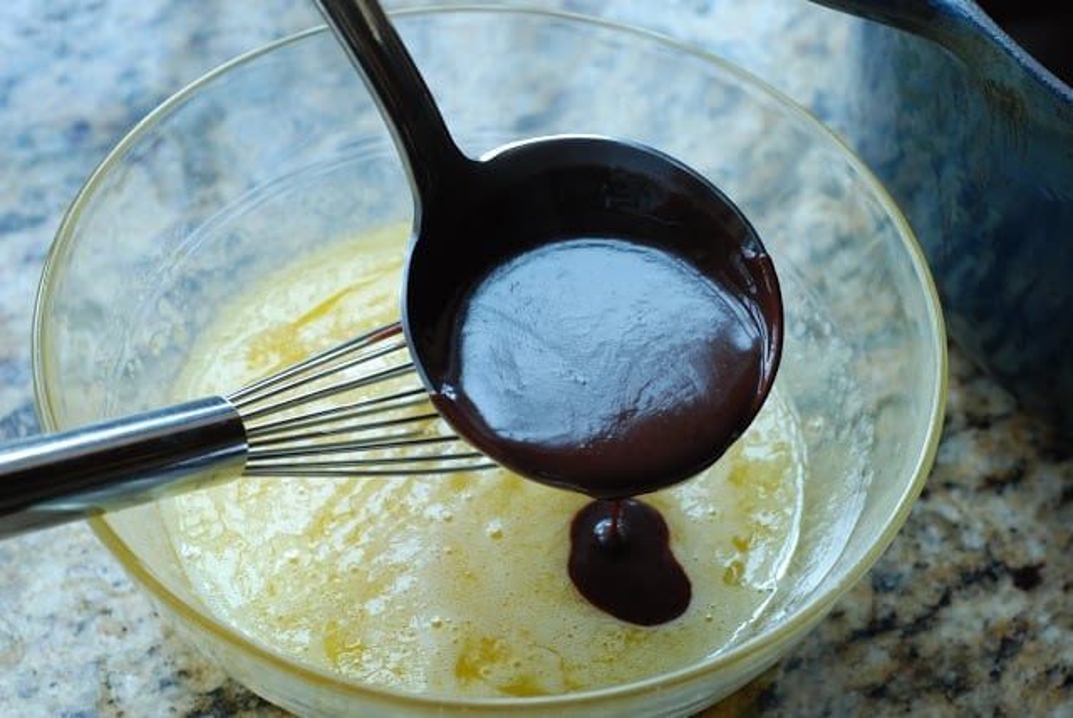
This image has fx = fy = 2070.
The estimated distance from the point at x=644, y=584 to the drop of chocolate at x=627, y=562 is 0.3 inches.
The camera's distance to the point at x=544, y=86 is greater than its distance to the drop of chocolate at x=627, y=562 by 3.7 inches.
The estimated depth of the point at x=644, y=584 from the camera is 22.6 inches.
From the lens, the point at x=584, y=54 is about 25.9 inches away.
A string stretched from the point at x=544, y=86 to the point at x=584, y=54 would measure 0.8 inches.
